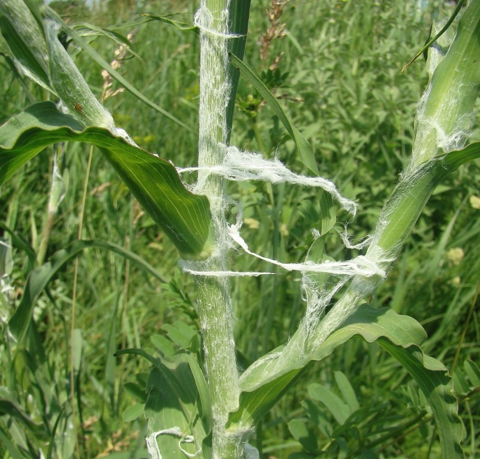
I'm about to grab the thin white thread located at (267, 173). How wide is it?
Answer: I'd estimate 0.5 cm.
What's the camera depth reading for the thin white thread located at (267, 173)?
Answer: Roughly 17.8 cm.
